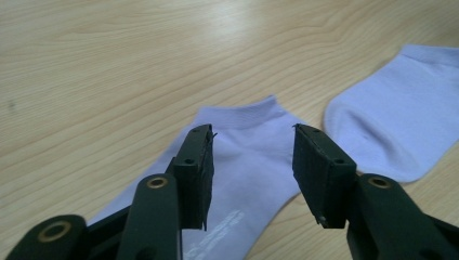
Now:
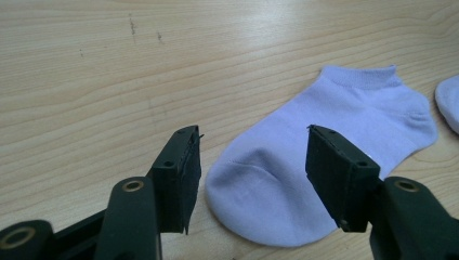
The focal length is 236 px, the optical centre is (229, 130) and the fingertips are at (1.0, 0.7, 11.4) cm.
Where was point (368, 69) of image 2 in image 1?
[244, 106]
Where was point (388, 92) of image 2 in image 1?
[270, 126]
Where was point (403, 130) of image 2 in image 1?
[283, 172]
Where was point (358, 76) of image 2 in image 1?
[235, 115]
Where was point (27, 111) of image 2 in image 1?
out of view
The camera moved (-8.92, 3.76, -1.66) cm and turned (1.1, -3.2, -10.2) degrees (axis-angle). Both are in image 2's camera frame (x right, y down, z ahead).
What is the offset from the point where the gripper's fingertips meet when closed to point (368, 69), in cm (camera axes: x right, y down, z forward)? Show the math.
Same point in image 1: (244, 106)
Lens distortion: small
With the camera's turn undone = (244, 106) rotated by (-1.1, 3.2, 10.2) degrees = (261, 115)
Disparity in x = 261 - 368 = -107 px
Pixels from centre = 261 - 229 = 32 px
Depth = (focal length * move right - pixels from centre * move ahead) / disparity = (236 * (-8.92) - 32 * (-1.66)) / (-107) = (-2105.12 - (-53.12)) / (-107) = -2052 / (-107) = 19.2 cm
Right of the camera = (x - centre x) * depth / focal length = (368 - 229) * 19.2 / 236 = 11.3 cm
Down from the camera = (y - centre y) * depth / focal length = (69 - 130) * 19.2 / 236 = -5.0 cm
Offset = (right, down, depth) - fingertips = (11.3, -5.0, 19.2) - (1.0, 0.7, 11.4) = (10.3, -5.7, 7.8) cm
Between the fingers? no
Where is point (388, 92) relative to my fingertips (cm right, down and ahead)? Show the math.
Same point in image 1: (270, 126)
Lens distortion: small
With the camera's turn undone = (270, 126) rotated by (-1.1, 3.2, 10.2) degrees = (283, 139)
Disparity in x = 283 - 388 = -105 px
Pixels from centre = 283 - 229 = 54 px
Depth = (focal length * move right - pixels from centre * move ahead) / disparity = (236 * (-8.92) - 54 * (-1.66)) / (-105) = (-2105.12 - (-89.64)) / (-105) = -2015.48 / (-105) = 19.2 cm
Right of the camera = (x - centre x) * depth / focal length = (388 - 229) * 19.2 / 236 = 12.9 cm
Down from the camera = (y - centre y) * depth / focal length = (92 - 130) * 19.2 / 236 = -3.1 cm
Offset = (right, down, depth) - fingertips = (12.9, -3.1, 19.2) - (1.0, 0.7, 11.4) = (11.9, -3.8, 7.8) cm
Between the fingers? no
